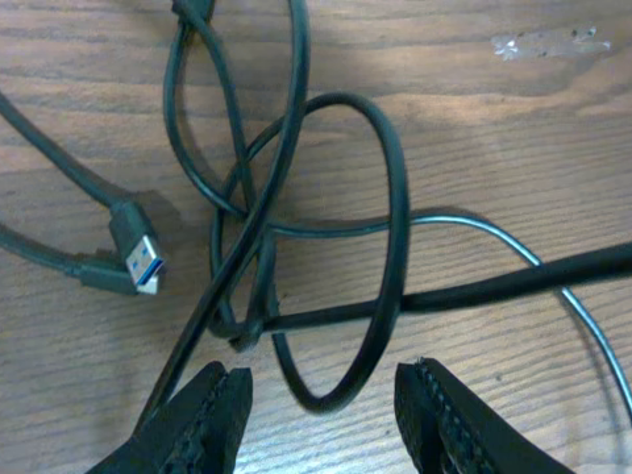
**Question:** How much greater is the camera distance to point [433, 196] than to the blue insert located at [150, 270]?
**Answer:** Approximately 1.8 inches.

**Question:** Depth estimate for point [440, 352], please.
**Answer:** Approximately 7.3 inches.

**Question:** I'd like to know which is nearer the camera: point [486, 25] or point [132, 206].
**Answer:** Point [132, 206].

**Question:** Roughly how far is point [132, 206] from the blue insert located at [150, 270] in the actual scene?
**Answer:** Approximately 1.1 inches.

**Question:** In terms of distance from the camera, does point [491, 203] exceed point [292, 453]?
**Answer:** Yes.

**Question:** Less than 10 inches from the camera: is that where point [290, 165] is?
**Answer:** Yes.

